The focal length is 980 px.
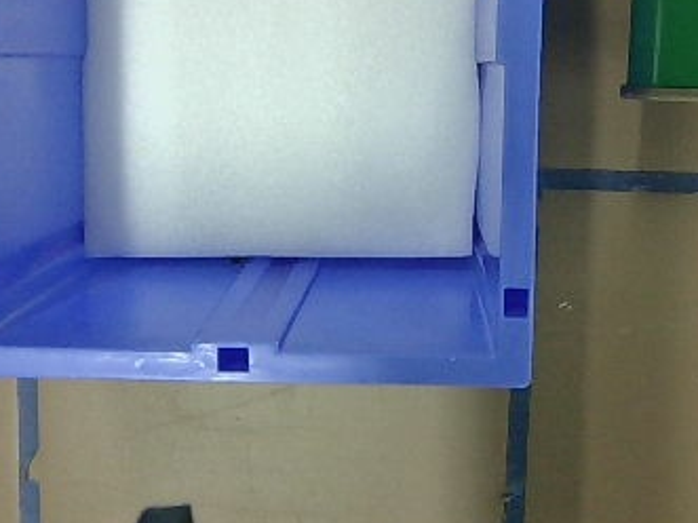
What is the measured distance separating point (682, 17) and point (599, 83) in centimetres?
7.8

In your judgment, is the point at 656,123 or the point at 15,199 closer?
the point at 15,199

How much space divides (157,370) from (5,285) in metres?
0.07

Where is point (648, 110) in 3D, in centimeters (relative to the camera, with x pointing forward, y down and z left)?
(44.3, -7.0, -13.9)

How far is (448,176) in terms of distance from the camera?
429mm

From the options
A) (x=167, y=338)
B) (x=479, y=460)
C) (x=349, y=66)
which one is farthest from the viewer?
(x=479, y=460)

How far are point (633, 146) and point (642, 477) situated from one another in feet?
0.54

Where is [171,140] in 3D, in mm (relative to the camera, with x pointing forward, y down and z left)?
(435, -54, 78)

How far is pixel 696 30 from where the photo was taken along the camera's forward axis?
366 millimetres

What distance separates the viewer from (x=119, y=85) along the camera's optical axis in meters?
0.43

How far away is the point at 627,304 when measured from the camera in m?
0.47

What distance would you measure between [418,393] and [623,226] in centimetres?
12.9

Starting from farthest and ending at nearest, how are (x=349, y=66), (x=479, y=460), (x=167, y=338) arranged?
(x=479, y=460) > (x=349, y=66) > (x=167, y=338)

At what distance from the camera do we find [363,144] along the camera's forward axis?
429 mm

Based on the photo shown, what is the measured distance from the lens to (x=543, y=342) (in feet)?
1.56

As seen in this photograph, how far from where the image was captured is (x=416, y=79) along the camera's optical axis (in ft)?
1.38

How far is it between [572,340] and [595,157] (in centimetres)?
9.0

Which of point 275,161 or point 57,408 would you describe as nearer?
point 275,161

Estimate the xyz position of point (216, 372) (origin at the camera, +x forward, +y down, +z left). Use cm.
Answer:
(34.6, 3.8, 4.6)

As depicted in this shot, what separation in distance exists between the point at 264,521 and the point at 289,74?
0.23m

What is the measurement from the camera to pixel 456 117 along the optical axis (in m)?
0.42

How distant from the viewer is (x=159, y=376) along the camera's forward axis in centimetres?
35.0
